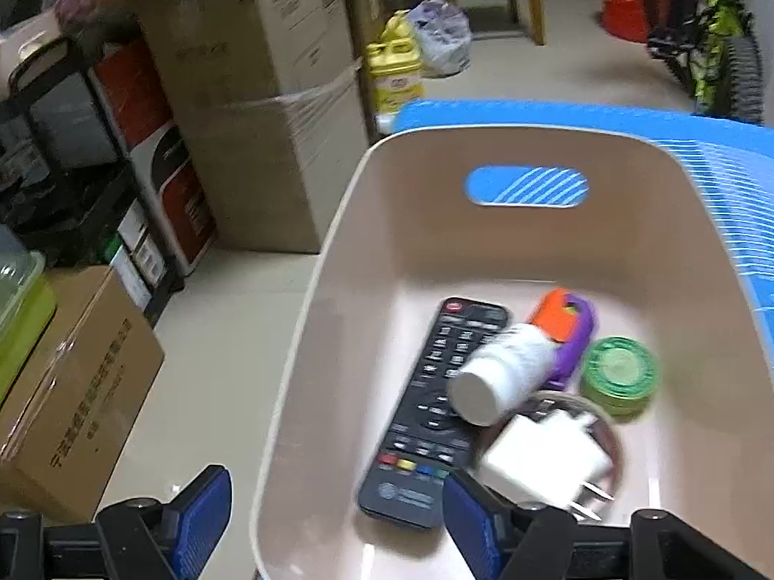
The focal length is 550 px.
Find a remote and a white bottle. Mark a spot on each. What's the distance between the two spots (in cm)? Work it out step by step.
Remote: at (427, 439), depth: about 29.3 cm
White bottle: at (513, 362), depth: about 27.9 cm
Difference across the image: about 6.1 cm
Depth difference = 29.3 - 27.9 = 1.4 cm
Total distance = sqrt(difference across the image^2 + depth difference^2) = sqrt(6.1^2 + 1.4^2) = 6.3 cm
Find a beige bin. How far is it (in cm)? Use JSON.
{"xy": [411, 243], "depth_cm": 38.1}
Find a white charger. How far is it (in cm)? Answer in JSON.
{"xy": [542, 463], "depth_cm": 24.2}
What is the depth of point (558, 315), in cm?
33.5
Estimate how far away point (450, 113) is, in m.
0.573
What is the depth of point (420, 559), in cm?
27.2
